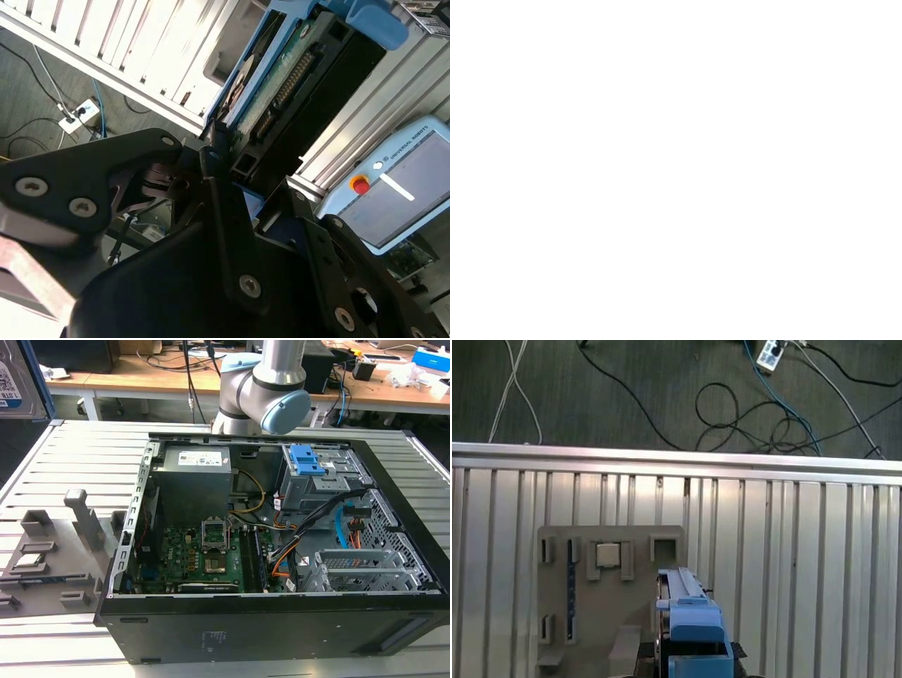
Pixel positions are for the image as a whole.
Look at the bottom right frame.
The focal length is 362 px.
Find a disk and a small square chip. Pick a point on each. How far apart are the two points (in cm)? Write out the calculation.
Disk: at (691, 622), depth: about 12.5 cm
Small square chip: at (608, 556), depth: about 50.2 cm
Offset in the image plane: about 8.8 cm
Depth offset = 50.2 - 12.5 = 37.7 cm
Total distance = sqrt(offset in the image plane^2 + depth offset^2) = sqrt(8.8^2 + 37.7^2) = 38.7 cm
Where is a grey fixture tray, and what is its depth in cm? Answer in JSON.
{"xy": [556, 572], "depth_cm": 50.8}
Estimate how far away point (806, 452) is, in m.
1.378
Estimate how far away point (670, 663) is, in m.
0.117
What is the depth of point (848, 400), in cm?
139.2
